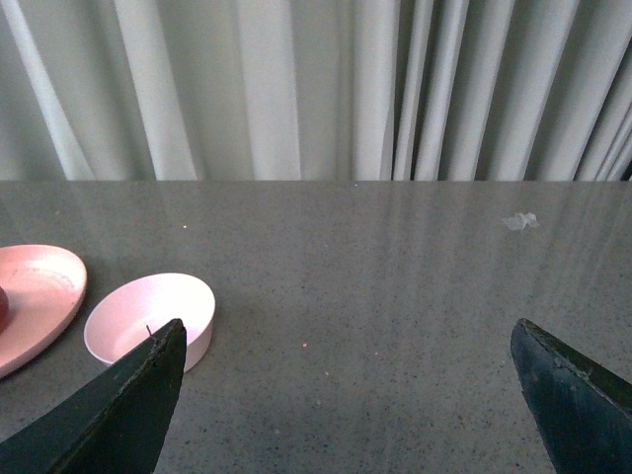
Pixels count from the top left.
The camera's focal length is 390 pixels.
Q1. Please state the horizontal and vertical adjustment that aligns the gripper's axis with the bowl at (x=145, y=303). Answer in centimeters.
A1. left: 19.1 cm and down: 19.7 cm

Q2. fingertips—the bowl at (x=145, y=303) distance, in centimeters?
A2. 37.3 cm

